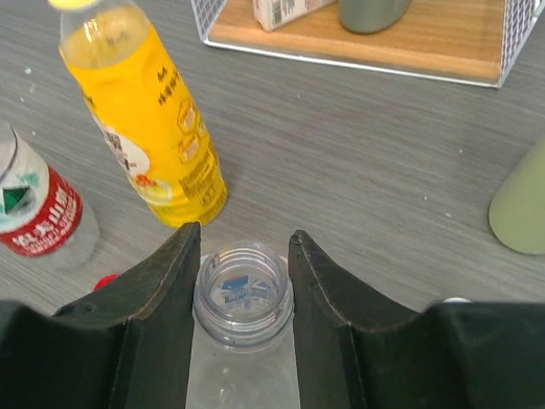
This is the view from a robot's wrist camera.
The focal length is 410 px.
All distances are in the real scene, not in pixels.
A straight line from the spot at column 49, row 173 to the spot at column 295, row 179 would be 19.0 centimetres long.
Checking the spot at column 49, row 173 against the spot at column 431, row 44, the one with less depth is the spot at column 49, row 173.
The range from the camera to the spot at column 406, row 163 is 35.2 centimetres.
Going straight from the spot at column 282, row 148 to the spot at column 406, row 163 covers 10.7 centimetres.
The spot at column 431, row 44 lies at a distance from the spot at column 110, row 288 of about 40.2 centimetres.
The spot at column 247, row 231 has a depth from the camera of 33.5 centimetres.
